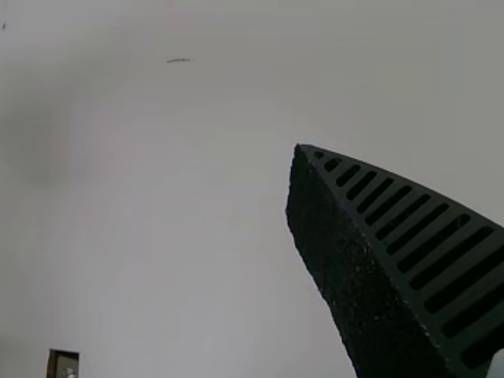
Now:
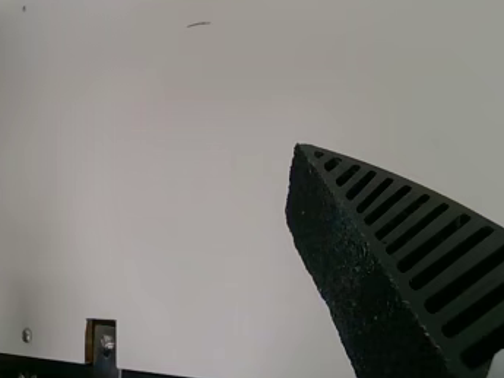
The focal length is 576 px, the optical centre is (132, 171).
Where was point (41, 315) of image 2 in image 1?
[3, 342]
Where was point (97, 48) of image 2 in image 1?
[75, 75]
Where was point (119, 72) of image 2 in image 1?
[96, 100]
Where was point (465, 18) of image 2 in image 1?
[439, 80]
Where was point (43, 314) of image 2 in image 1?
[5, 340]
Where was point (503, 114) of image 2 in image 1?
[471, 178]
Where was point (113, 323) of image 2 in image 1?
[76, 355]
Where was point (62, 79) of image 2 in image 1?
[38, 102]
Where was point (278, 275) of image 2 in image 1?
[244, 320]
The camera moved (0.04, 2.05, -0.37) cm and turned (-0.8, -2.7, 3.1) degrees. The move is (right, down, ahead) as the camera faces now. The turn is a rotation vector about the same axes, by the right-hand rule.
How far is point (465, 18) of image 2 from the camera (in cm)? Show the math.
In image 1: (439, 80)
Lens distortion: small
With the camera's turn undone = (439, 80) rotated by (0.8, 2.7, -3.1) degrees = (470, 51)
Shift in y = 51 - 18 = 33 px
Pixels from centre = 51 - 171 = -120 px
Depth = (focal length * move down - pixels from centre * move ahead) / shift = (576 * 2.05 - (-120) * (-0.37)) / 33 = (1180.8 - 44.4) / 33 = 1136.4 / 33 = 34.4 cm
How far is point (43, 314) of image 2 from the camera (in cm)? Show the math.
In image 1: (5, 340)
Lens distortion: small
With the camera's turn undone = (5, 340) rotated by (0.8, 2.7, -3.1) degrees = (43, 336)
Shift in y = 336 - 314 = 22 px
Pixels from centre = 336 - 171 = 165 px
Depth = (focal length * move down - pixels from centre * move ahead) / shift = (576 * 2.05 - 165 * (-0.37)) / 22 = (1180.8 - (-61.05)) / 22 = 1241.85 / 22 = 56.4 cm
